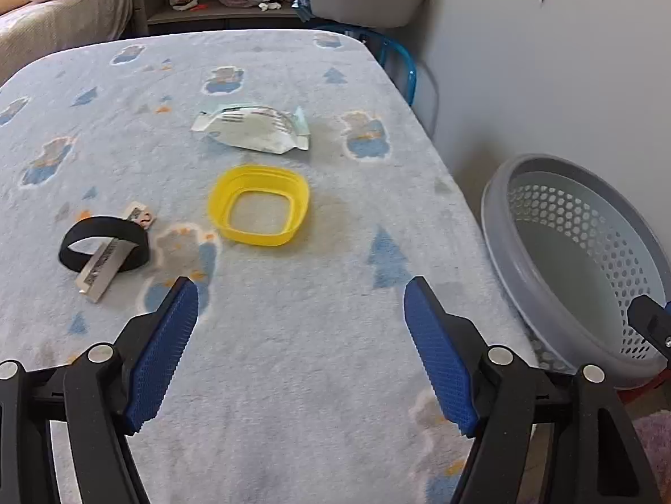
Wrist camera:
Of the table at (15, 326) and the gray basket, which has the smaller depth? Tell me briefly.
the table
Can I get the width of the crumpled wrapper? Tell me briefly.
My estimate is 0.043 metres.
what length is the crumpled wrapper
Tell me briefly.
My estimate is 0.112 metres.
